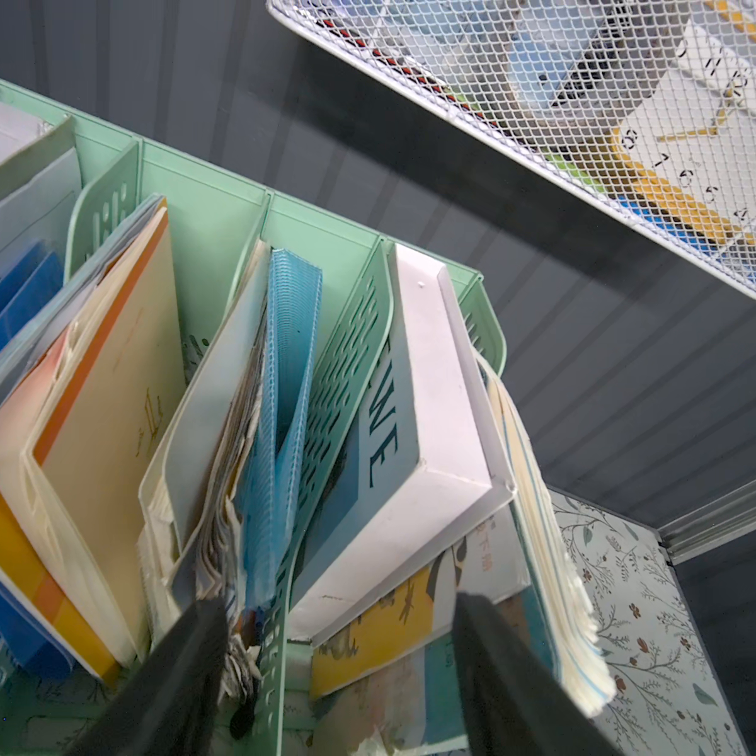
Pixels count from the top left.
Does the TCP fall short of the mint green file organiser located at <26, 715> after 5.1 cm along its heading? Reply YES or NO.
YES
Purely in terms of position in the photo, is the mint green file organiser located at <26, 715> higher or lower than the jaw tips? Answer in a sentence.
The mint green file organiser located at <26, 715> is lower in the photo.
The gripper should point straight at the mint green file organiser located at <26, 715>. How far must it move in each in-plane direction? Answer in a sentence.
The sideways and vertical offset from the gripper's axis to the mint green file organiser located at <26, 715> is 20.1 cm left and 22.2 cm down.
